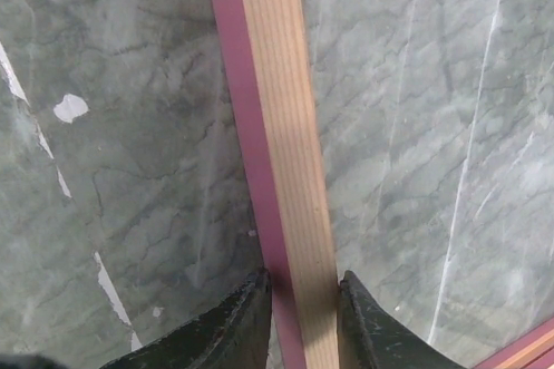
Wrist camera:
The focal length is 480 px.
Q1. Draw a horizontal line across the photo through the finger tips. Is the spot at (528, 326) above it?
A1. no

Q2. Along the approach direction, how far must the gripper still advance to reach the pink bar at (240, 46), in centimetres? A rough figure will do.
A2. 3 cm

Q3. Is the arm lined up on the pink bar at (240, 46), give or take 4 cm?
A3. no

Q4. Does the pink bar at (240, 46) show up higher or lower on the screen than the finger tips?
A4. higher

